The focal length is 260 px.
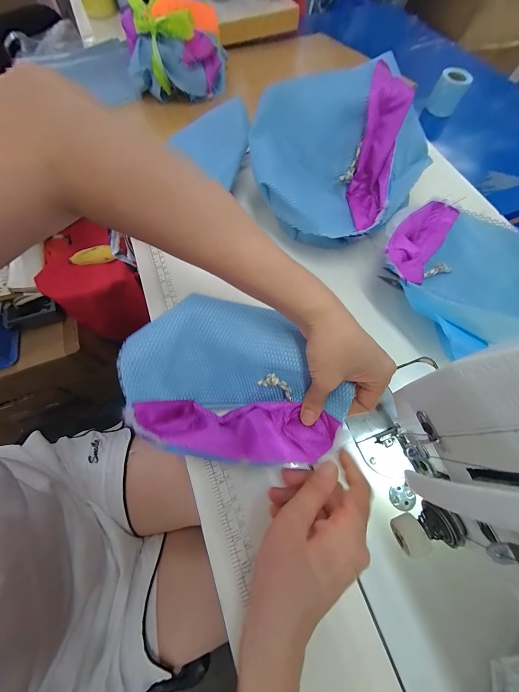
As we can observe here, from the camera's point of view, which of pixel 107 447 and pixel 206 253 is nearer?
pixel 206 253

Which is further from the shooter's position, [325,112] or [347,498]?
[325,112]

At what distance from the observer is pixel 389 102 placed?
11.53 inches

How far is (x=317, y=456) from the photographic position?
9.54 inches

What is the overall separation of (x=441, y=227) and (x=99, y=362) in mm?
684

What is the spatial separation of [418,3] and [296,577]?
178.6cm

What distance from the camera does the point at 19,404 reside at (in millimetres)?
648

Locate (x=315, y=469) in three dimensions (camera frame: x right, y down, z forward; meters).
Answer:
(0.051, 0.112, 0.237)

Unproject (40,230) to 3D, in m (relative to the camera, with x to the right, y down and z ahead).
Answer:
(-0.147, -0.078, 0.176)

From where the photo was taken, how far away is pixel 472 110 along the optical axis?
1.879ft

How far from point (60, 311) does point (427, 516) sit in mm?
695

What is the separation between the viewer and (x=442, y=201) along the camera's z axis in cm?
34.8

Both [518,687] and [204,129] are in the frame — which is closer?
[518,687]

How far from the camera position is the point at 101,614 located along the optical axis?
346 mm

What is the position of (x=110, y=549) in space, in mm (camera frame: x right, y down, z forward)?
(-210, 286, 368)

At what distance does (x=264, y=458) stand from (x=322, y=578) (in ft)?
0.28

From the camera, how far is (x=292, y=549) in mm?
187

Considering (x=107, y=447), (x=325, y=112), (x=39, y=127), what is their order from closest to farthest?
(x=39, y=127), (x=325, y=112), (x=107, y=447)

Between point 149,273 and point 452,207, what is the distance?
45.4 centimetres

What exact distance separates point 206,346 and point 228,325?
1.18 inches

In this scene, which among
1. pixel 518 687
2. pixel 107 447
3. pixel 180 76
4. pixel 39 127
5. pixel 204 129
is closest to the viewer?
pixel 39 127

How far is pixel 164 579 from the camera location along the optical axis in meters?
0.38

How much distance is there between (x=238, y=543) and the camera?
24.7cm
